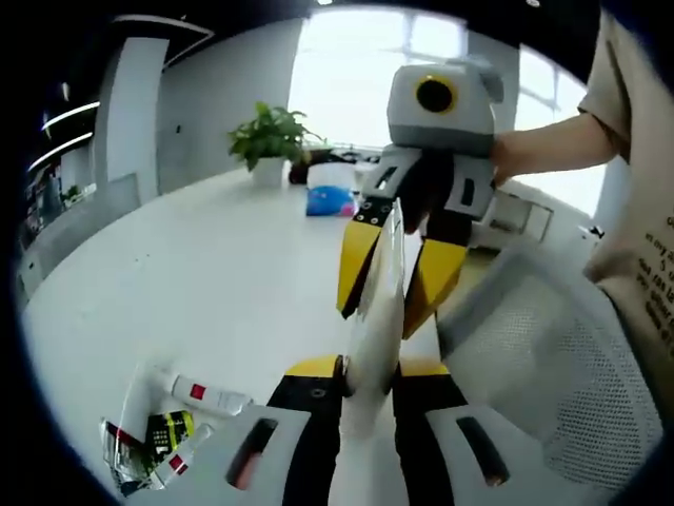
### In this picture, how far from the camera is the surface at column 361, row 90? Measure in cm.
170.7 cm.

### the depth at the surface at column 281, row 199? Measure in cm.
69.5 cm.

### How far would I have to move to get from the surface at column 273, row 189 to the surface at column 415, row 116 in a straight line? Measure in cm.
80.3 cm.

